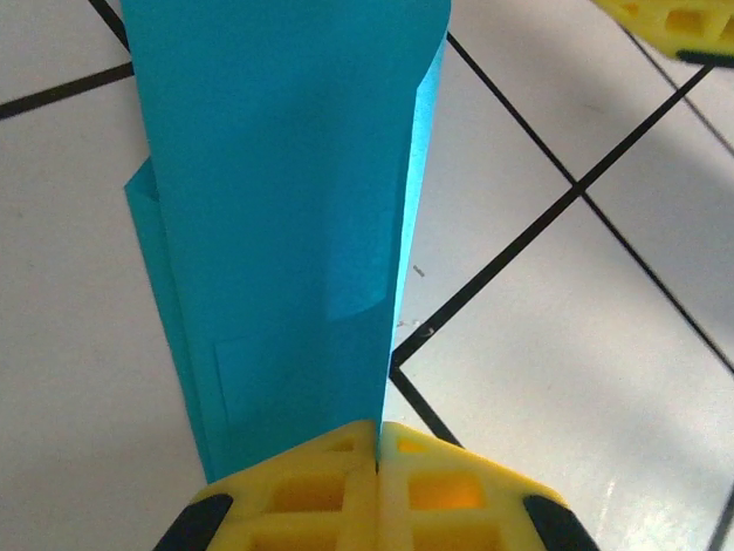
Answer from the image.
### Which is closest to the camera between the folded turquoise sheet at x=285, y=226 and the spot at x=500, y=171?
the folded turquoise sheet at x=285, y=226

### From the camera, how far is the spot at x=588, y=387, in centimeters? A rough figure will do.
about 13 centimeters

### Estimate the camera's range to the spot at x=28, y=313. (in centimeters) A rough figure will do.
about 9 centimeters

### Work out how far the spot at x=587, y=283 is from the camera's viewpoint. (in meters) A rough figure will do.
about 0.15 meters

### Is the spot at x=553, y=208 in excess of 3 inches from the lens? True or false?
true

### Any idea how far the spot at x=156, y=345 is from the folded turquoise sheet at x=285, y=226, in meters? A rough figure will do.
about 0.04 meters

